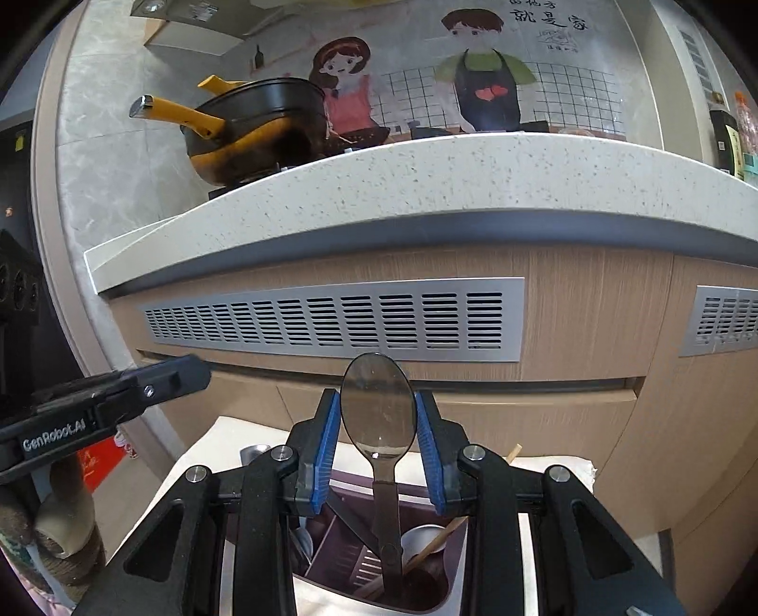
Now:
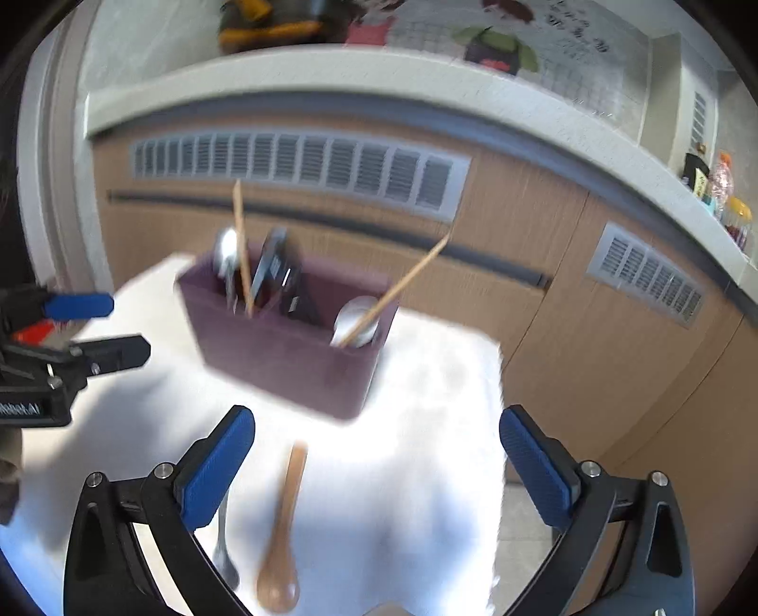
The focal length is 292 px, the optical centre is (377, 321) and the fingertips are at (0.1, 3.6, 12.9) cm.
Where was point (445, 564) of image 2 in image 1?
out of view
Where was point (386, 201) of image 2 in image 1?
[431, 353]
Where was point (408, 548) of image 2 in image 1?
out of view
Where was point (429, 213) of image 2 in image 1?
[489, 355]
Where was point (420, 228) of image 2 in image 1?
[481, 373]
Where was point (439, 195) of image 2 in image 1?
[495, 330]
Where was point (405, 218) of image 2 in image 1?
[459, 367]
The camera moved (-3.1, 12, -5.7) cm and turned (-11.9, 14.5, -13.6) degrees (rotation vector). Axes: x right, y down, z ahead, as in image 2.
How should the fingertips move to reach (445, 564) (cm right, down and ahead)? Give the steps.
Match in image 1: out of view, so can't triangulate
Estimated depth ~ 15.5 cm
Right of the camera ~ 5.0 cm
Down from the camera ~ 17.9 cm
Offset = (right, down, depth) - fingertips = (5.0, 17.9, 15.5) - (0.1, 3.6, 12.9) = (4.9, 14.3, 2.6) cm
Is that point where the fingertips would close? no
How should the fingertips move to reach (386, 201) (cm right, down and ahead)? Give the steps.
Match in image 1: (431, 353)
Lens distortion: too large to triangulate
Estimated depth ~ 32.7 cm
Right of the camera ~ 1.1 cm
Down from the camera ~ -14.3 cm
Offset = (right, down, depth) - fingertips = (1.1, -14.3, 32.7) - (0.1, 3.6, 12.9) = (1.0, -17.9, 19.8) cm
Is that point where the fingertips would close? no
